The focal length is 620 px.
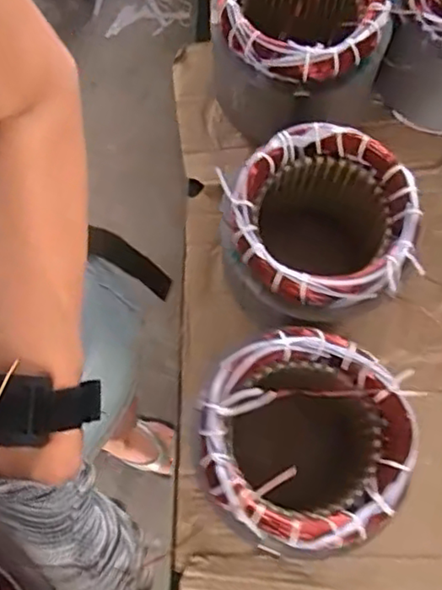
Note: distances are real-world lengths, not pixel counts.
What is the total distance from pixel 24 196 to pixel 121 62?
127.4 cm

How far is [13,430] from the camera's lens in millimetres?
304

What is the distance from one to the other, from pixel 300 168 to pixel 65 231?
244mm

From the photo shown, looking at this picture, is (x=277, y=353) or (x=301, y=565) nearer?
(x=277, y=353)

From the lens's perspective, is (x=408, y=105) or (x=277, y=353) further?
(x=408, y=105)

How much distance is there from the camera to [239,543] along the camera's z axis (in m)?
0.551

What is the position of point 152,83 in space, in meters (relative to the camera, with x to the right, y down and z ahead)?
(-0.166, -0.509, 1.450)

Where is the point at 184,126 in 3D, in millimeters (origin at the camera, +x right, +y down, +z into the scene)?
(-39, -180, 646)

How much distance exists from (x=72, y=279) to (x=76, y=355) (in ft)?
0.134

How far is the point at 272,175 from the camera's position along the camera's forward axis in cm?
49.1

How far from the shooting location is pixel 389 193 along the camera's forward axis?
488 mm

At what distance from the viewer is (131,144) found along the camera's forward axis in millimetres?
1488

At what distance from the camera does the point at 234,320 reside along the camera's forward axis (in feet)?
1.979

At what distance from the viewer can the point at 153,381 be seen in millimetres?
1325

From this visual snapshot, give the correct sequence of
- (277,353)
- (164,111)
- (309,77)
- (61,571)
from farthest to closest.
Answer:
(164,111) → (309,77) → (277,353) → (61,571)

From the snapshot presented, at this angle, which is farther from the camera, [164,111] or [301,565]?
[164,111]

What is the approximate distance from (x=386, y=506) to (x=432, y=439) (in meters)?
0.166

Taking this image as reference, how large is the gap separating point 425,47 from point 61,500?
463 mm

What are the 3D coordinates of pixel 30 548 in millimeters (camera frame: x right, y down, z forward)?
(-94, 124, 308)

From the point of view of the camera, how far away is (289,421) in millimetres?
573

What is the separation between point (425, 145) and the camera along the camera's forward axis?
0.643m

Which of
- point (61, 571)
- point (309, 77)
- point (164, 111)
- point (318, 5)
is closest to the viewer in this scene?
point (61, 571)

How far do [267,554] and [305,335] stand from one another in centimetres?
22.5
